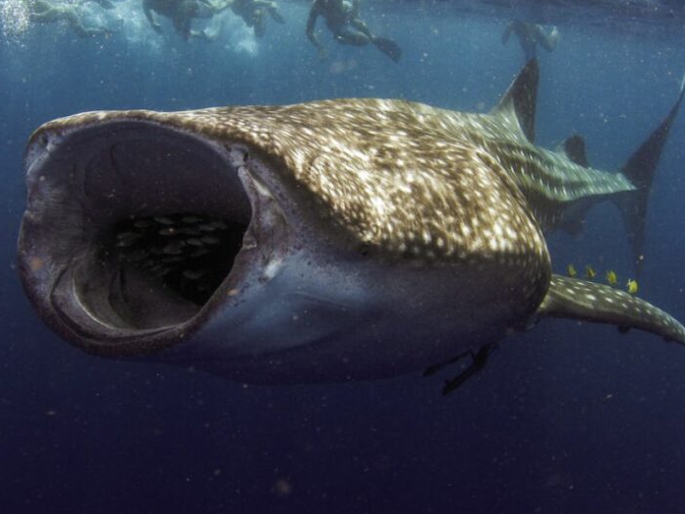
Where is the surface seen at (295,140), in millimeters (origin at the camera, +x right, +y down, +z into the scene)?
(-182, -449, 2590)

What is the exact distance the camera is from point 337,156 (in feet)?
9.20

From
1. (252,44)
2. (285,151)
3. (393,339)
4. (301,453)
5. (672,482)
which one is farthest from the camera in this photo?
(252,44)

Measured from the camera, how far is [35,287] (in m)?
2.63

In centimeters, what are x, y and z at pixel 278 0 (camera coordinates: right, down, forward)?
(-280, -1123, 2922)

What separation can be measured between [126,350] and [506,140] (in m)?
4.78

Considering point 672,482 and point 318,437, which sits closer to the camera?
point 318,437

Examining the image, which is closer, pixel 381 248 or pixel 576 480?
pixel 381 248

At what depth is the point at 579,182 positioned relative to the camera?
839cm

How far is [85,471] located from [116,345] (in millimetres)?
11573

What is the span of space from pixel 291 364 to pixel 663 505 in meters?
15.0

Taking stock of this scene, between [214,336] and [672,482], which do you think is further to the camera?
[672,482]

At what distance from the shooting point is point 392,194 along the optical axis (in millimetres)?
2825

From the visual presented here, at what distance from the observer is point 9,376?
16.6 metres

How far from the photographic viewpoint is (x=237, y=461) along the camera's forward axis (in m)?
12.6

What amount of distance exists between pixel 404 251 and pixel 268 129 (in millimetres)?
706

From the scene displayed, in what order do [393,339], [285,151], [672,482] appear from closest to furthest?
1. [285,151]
2. [393,339]
3. [672,482]

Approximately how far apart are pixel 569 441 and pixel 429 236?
47.6ft

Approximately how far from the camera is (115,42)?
54088 mm

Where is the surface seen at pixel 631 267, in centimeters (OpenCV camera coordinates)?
(1114, 39, 2739)

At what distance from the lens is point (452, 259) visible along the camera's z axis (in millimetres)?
2956

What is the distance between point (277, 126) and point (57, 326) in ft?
3.83

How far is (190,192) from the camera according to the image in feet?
10.8
